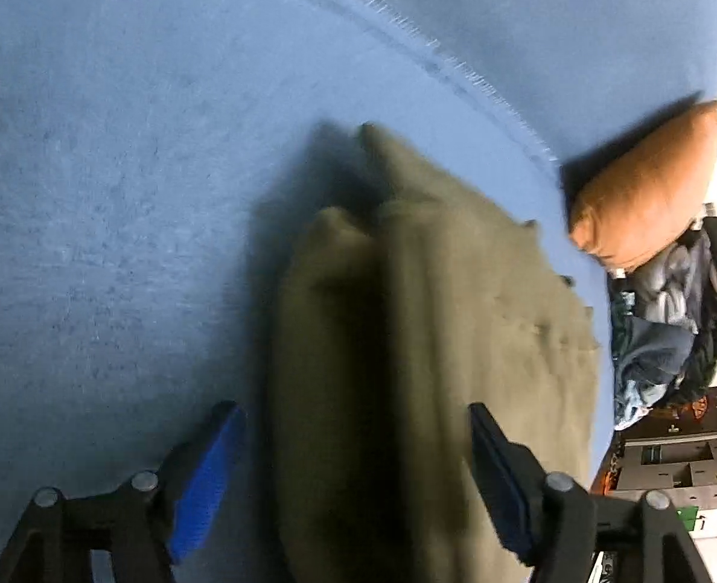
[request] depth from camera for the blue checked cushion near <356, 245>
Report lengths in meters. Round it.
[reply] I can't answer that: there isn't a blue checked cushion in the photo.
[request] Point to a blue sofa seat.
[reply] <55, 215>
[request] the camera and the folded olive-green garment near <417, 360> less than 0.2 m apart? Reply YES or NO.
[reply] YES
